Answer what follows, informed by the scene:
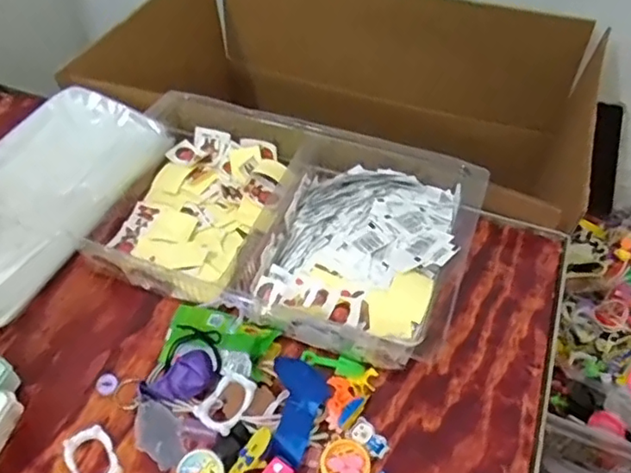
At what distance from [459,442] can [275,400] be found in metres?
0.134

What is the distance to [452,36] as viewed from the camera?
785 mm

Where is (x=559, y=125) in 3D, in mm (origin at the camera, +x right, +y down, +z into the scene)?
(330, -149, 793)

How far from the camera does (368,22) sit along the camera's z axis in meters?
0.849

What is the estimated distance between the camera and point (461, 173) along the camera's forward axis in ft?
1.708

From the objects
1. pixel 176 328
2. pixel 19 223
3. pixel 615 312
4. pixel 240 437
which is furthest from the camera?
pixel 615 312

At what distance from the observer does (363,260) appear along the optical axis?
45.7 cm

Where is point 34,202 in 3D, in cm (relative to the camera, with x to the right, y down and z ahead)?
(-25.3, -3.1, 53.1)

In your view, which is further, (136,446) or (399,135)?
(399,135)

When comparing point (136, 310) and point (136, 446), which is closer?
point (136, 446)

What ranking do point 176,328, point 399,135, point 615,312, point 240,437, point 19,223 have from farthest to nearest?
1. point 399,135
2. point 615,312
3. point 19,223
4. point 176,328
5. point 240,437

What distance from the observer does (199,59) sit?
3.166ft

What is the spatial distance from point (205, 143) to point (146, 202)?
9.0 centimetres

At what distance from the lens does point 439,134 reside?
2.975 feet

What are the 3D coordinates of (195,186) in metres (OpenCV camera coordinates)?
(-0.114, -0.047, 0.557)

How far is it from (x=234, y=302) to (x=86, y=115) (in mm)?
285

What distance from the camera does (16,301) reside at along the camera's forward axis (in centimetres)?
47.0

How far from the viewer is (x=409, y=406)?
0.430m

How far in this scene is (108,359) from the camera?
452 millimetres

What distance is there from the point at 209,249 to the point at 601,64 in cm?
52.9

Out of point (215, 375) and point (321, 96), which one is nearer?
point (215, 375)

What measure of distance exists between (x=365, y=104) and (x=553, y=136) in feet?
0.931

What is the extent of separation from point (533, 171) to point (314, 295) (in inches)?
21.21
